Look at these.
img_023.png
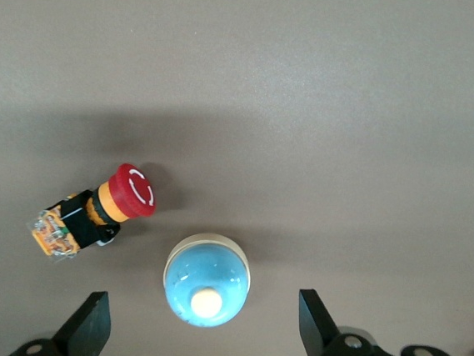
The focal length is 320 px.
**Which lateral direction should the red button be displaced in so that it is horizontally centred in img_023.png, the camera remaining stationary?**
right

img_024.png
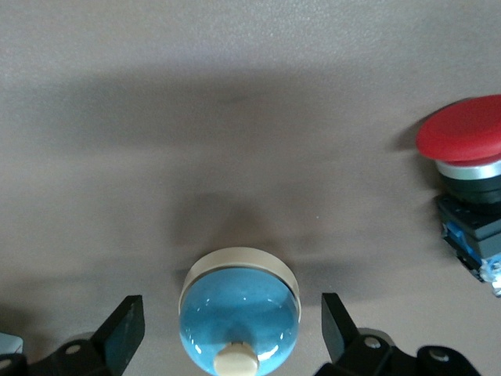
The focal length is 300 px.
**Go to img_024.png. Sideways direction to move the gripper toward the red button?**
right

